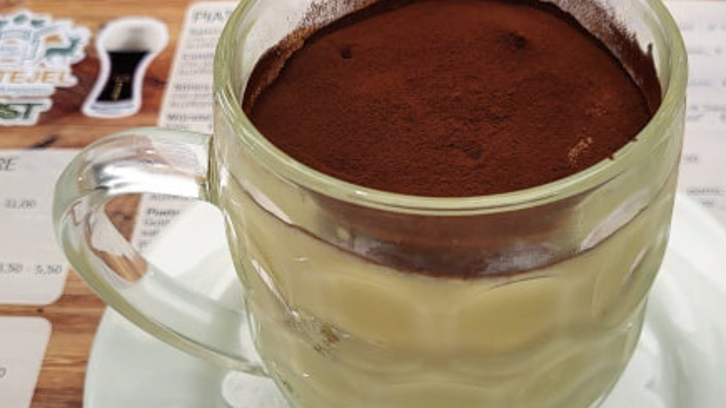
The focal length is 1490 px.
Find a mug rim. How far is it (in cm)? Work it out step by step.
Pixel: (449, 203)
Edge pixels: (216, 96), (686, 79)
Apparent size = √((686 − 216)² + (96 − 79)²) = 470 px
Actual size ≈ 8.5 cm
Depth = focal length × actual size / apparent size = 1490 × 8.5 / 470 = 26.9 cm
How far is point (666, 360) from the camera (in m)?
0.347
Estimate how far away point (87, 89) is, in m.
0.445
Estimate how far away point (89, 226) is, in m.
0.312
